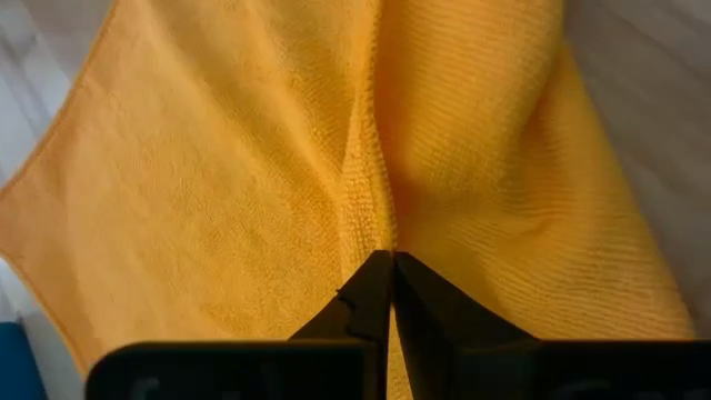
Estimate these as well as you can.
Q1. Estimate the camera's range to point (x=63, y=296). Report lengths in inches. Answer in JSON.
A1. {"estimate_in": 9.3}

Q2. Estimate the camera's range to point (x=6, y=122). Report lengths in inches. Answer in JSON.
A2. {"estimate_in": 10.5}

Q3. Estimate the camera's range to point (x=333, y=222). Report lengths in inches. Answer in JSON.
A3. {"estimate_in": 5.6}

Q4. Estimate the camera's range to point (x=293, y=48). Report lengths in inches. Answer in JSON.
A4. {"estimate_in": 5.6}

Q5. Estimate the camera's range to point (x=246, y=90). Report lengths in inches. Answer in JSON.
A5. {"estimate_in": 6.3}

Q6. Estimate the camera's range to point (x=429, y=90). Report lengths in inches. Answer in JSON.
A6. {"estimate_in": 4.7}

